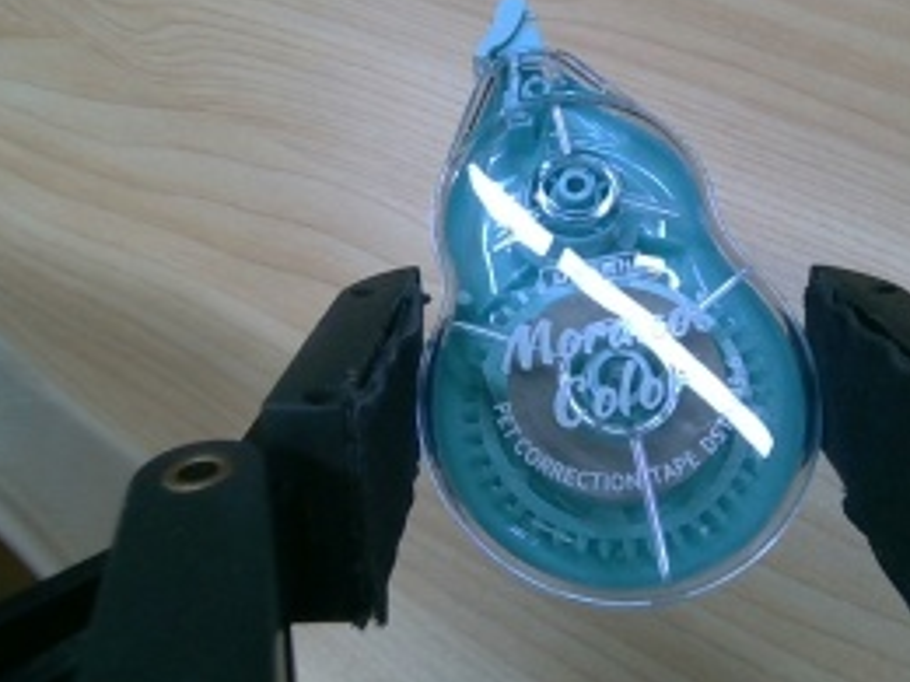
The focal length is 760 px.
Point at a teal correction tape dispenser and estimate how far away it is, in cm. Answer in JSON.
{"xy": [610, 372], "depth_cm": 7.8}
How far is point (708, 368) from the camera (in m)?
0.079
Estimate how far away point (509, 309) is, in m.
0.082
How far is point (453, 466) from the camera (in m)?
0.080
